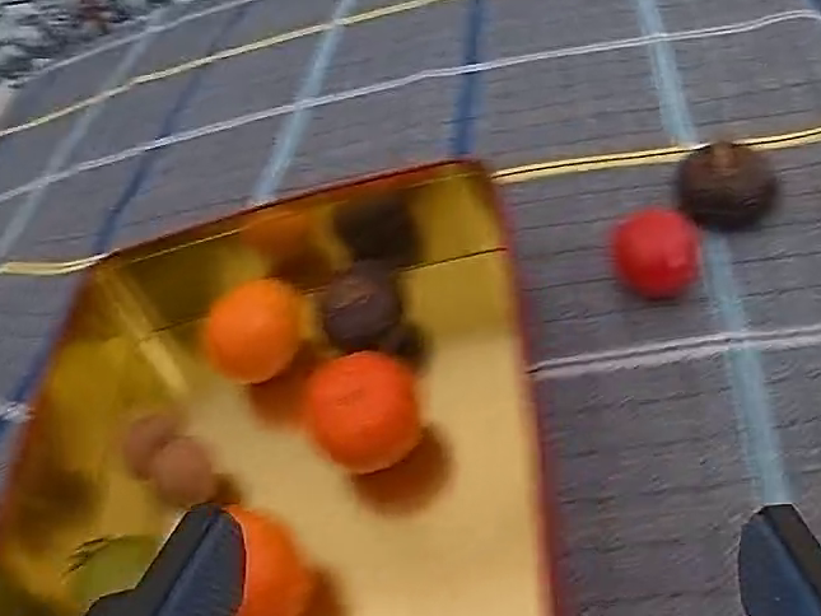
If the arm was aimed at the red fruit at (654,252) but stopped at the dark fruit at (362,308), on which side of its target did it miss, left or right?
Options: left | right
left
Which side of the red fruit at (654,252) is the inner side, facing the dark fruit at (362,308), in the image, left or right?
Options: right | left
left
